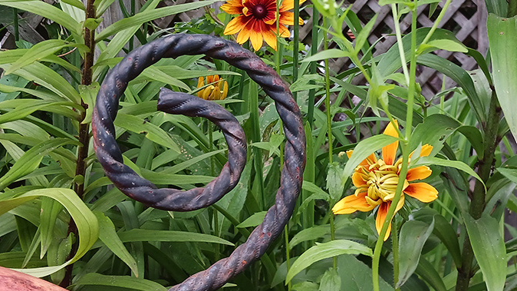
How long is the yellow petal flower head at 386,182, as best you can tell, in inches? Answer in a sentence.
At its longest, the yellow petal flower head at 386,182 measures roughly 4.1 in.
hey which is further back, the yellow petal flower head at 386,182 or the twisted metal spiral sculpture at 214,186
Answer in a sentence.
Of the pair the yellow petal flower head at 386,182 and the twisted metal spiral sculpture at 214,186, the one farther out is the yellow petal flower head.
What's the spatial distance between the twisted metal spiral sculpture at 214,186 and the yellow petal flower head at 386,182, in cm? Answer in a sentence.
The twisted metal spiral sculpture at 214,186 and the yellow petal flower head at 386,182 sit about 15.6 cm from each other.
